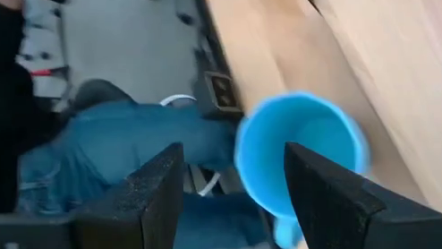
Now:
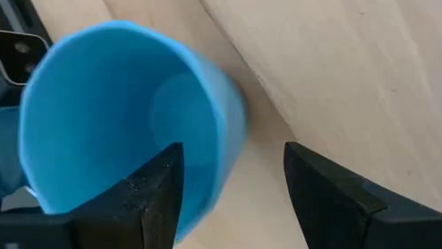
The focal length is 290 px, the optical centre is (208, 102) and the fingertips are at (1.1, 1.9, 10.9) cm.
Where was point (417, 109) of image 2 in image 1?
out of view
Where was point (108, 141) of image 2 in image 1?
[278, 154]
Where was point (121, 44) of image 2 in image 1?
[298, 105]
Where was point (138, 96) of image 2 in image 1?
[296, 128]
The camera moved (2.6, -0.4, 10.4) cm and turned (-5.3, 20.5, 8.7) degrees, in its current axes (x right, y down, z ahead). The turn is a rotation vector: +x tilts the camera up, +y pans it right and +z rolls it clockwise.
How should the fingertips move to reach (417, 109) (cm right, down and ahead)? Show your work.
In image 1: out of view, so can't triangulate
Depth ≈ 12.1 cm
Right of the camera = (x - centre x) · depth / focal length = (417 - 208) · 12.1 / 290 = 8.7 cm
Down from the camera = (y - centre y) · depth / focal length = (109 - 102) · 12.1 / 290 = 0.3 cm
From the fingertips = (right, down, depth) - fingertips = (8.7, 0.3, 12.1) - (1.1, 1.9, 10.9) = (7.6, -1.6, 1.2) cm
Between the fingers? no
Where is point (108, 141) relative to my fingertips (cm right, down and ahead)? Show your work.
In image 1: (278, 154)
Lens distortion: small
Corrected for the turn = (278, 154) rotated by (5.3, -20.5, -8.7) degrees = (178, 123)
Disparity in x = 178 - 108 = 70 px
Pixels from centre = 178 - 208 = -30 px
Depth = (focal length · move right - pixels from centre · move ahead) / disparity = (290 · 2.6 - (-30) · 10.4) / 70 = (754 - (-312)) / 70 = 1066 / 70 = 15.2 cm
Right of the camera = (x - centre x) · depth / focal length = (108 - 208) · 15.2 / 290 = -5.2 cm
Down from the camera = (y - centre y) · depth / focal length = (141 - 102) · 15.2 / 290 = 2.0 cm
From the fingertips = (right, down, depth) - fingertips = (-5.2, 2.0, 15.2) - (1.1, 1.9, 10.9) = (-6.3, 0.1, 4.3) cm
Between the fingers? no
